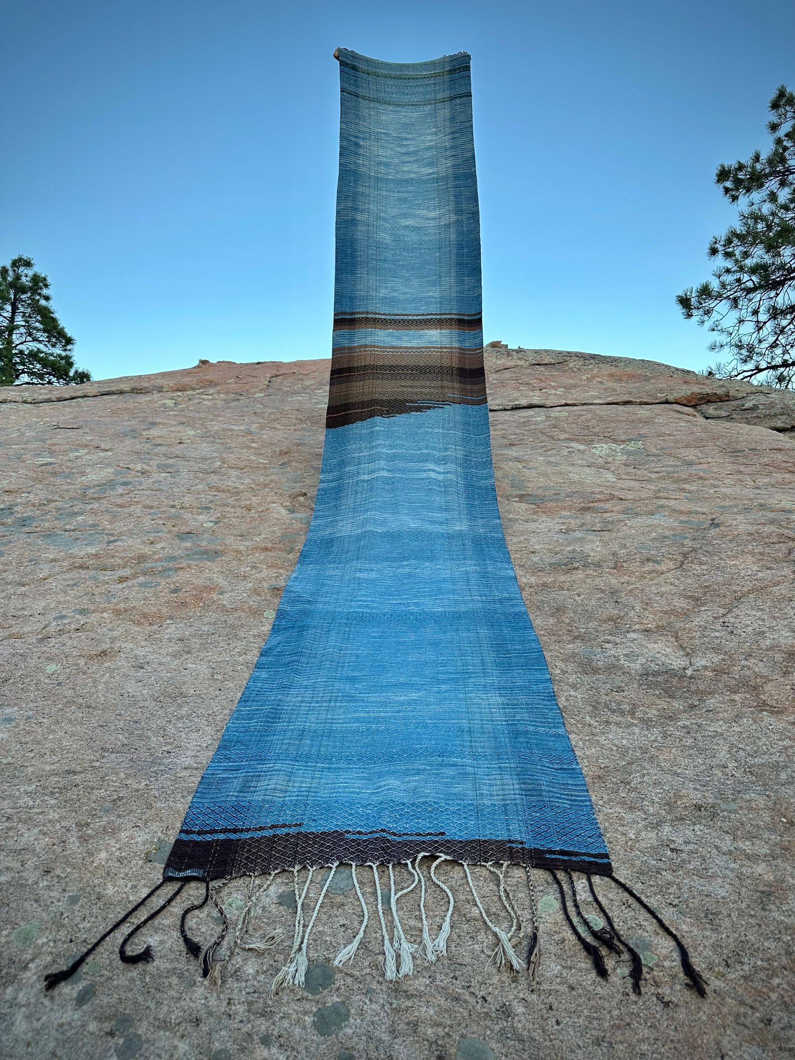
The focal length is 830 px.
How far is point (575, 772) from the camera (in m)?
1.205
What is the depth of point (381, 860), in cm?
106.5
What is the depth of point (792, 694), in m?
1.353
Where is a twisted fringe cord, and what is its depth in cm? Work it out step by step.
Pixel: (101, 939)
Opposite edges: (45, 988), (188, 880)
Apparent size = √((188 − 45)² + (988 − 880)²) = 179 px
Actual size ≈ 19.6 cm
Depth = focal length × actual size ÷ apparent size = 830 × 19.6 ÷ 179 = 90.9 cm
